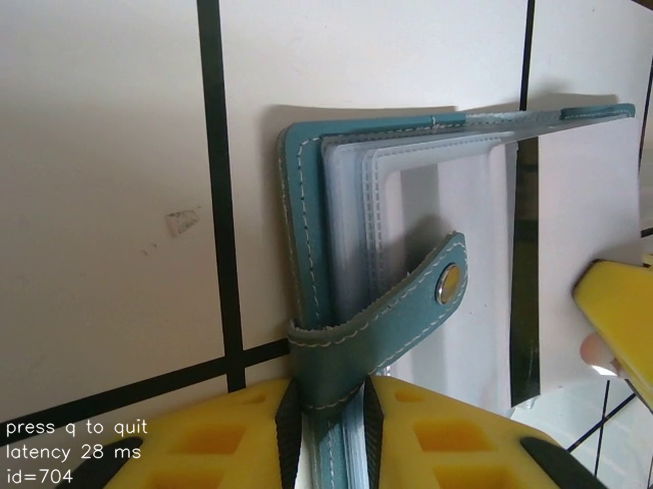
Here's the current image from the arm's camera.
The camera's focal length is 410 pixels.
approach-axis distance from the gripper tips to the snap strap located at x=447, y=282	0.3 inches
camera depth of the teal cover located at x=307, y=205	3.1 inches
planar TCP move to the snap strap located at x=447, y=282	1.0 inches to the right, 1.0 inches up
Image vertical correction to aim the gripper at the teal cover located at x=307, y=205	Up
